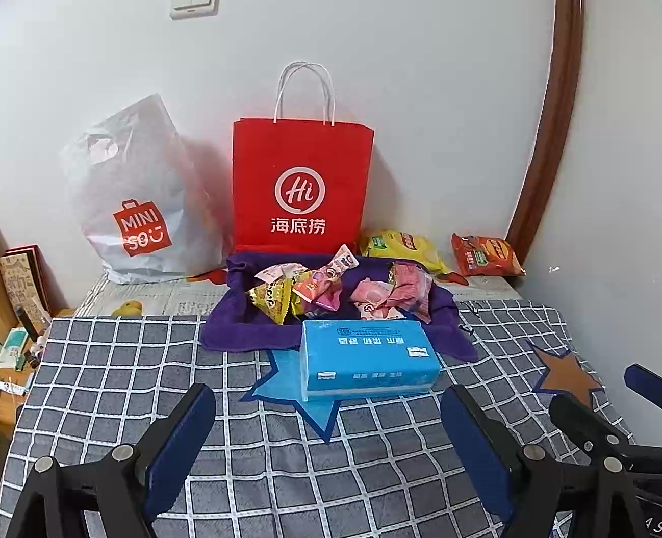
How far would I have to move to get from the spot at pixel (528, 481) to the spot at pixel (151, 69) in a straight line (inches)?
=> Approximately 26.8 in.
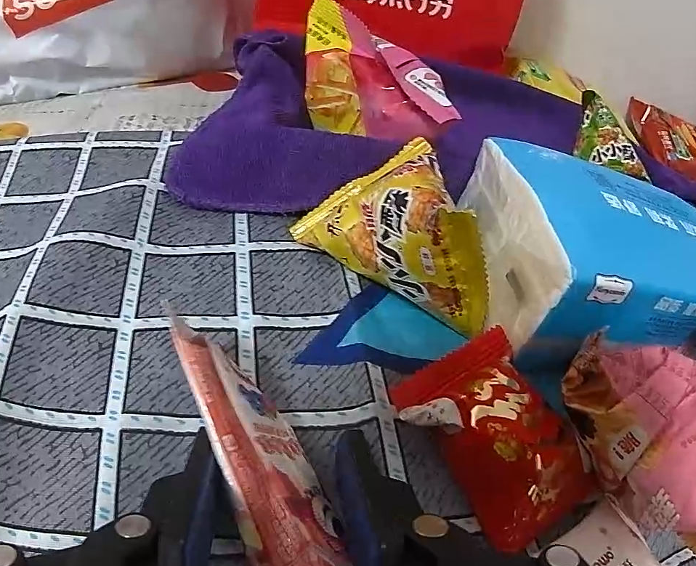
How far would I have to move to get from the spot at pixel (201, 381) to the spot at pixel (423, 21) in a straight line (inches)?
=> Approximately 13.9 in.
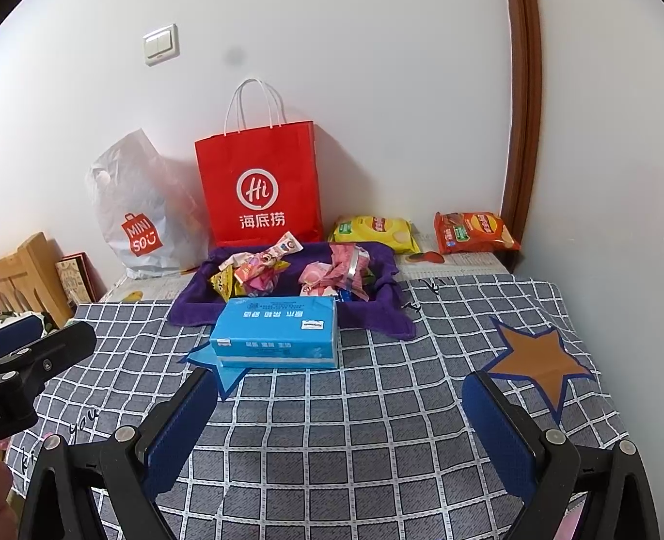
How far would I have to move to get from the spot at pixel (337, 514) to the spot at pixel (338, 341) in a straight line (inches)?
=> Approximately 9.2 in.
